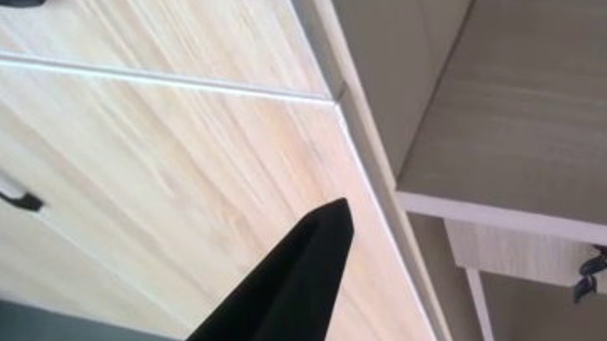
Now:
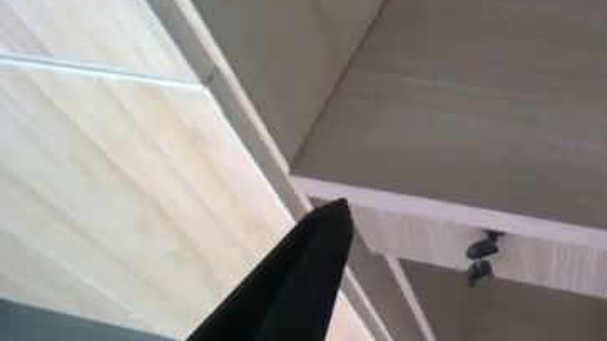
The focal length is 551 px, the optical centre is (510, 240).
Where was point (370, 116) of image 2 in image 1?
[472, 128]
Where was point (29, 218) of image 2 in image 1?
[95, 231]
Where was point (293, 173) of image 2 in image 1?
[399, 188]
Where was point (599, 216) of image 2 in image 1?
out of view
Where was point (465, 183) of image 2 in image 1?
[582, 198]
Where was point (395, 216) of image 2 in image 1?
[497, 231]
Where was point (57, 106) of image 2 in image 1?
[163, 122]
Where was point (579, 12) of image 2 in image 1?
out of view
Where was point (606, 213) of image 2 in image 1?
out of view
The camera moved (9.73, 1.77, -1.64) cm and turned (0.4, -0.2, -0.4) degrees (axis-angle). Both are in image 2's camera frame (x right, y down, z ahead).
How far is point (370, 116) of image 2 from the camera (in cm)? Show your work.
In image 1: (472, 128)
Lens distortion: small
Without the rotation = (472, 128) rotated by (-0.4, 0.2, 0.4) degrees = (475, 132)
Parallax in x = 475 - 370 = 105 px
Pixels from centre = 475 - 510 = -35 px
Depth = (focal length · move right - pixels from centre · move ahead) / parallax = (551 · 9.73 - (-35) · (-1.64)) / 105 = (5361.23 - 57.4) / 105 = 5303.83 / 105 = 50.5 cm
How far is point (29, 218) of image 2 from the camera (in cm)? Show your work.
In image 1: (95, 231)
Lens distortion: too large to triangulate
Depth by eye ≈ 66.4 cm
